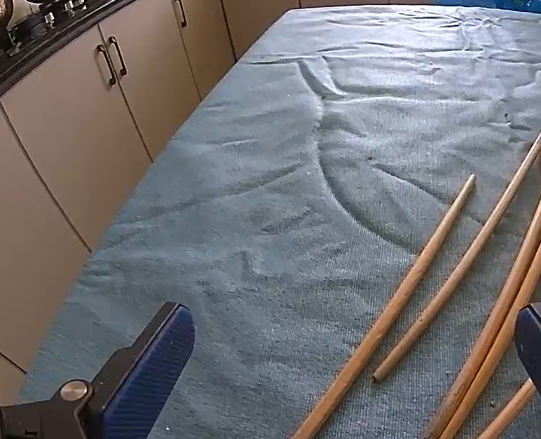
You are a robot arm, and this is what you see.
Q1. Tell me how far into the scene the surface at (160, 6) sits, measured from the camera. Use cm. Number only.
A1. 115.7

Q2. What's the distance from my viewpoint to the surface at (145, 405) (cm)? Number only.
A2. 8.6

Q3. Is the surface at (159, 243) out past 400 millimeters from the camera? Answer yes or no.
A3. No

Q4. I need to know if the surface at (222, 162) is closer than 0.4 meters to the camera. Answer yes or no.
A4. Yes

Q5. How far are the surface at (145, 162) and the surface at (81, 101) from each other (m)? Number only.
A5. 0.337

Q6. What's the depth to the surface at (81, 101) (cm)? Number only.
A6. 92.5

